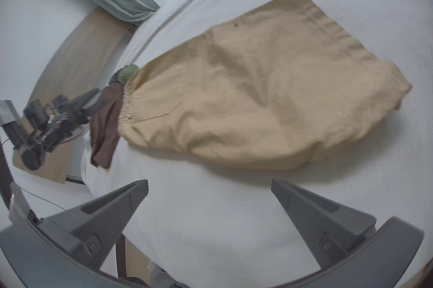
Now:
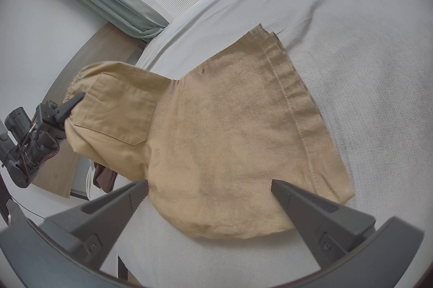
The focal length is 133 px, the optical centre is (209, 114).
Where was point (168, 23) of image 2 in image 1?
[159, 6]
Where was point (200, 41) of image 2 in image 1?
[193, 22]
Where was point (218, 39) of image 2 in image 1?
[210, 21]
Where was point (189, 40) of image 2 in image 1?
[183, 22]
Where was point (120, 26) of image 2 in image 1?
[110, 10]
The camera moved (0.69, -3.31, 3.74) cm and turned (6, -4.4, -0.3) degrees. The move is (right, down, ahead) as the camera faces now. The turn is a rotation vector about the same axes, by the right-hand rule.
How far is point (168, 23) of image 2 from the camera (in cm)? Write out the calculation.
Same point in image 1: (159, 6)
Lens distortion: too large to triangulate
Depth ≈ 111.2 cm
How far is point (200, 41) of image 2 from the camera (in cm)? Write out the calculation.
Same point in image 1: (193, 22)
Lens distortion: too large to triangulate
Depth ≈ 35.2 cm
